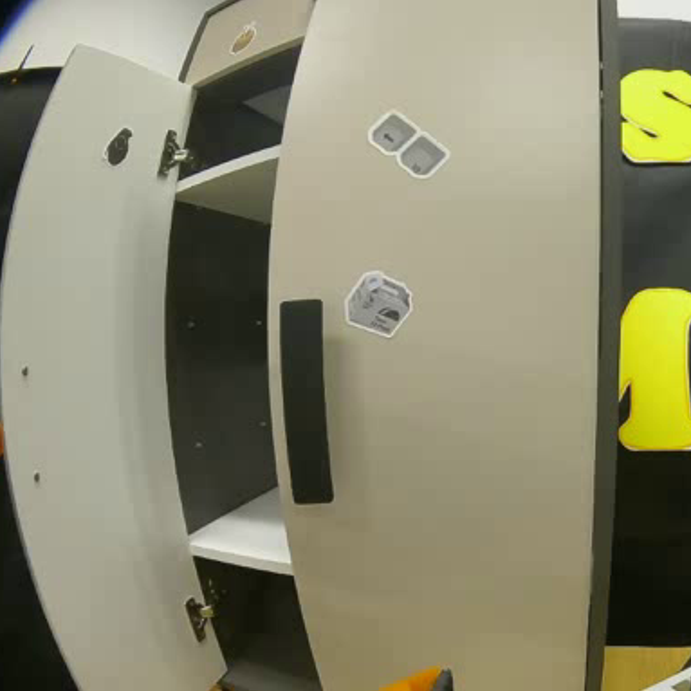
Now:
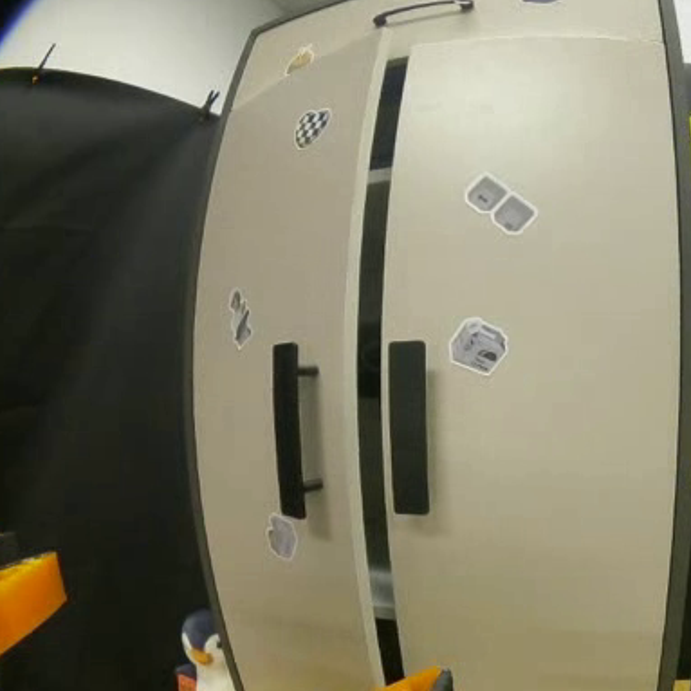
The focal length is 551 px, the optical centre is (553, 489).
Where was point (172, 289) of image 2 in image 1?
hidden
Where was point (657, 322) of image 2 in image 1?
[575, 273]
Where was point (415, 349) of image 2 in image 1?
[311, 309]
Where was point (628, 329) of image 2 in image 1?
[541, 282]
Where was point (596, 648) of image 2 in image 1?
[516, 617]
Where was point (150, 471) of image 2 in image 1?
hidden
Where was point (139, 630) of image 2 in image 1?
hidden
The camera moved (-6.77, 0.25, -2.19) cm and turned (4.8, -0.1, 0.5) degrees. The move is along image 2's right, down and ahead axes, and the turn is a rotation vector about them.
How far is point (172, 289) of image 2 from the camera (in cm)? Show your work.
Match in image 1: hidden, so can't triangulate
Estimated depth ~ 82.9 cm
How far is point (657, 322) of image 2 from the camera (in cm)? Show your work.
Match in image 1: (575, 273)
Lens distortion: too large to triangulate
Estimated depth ~ 40.3 cm
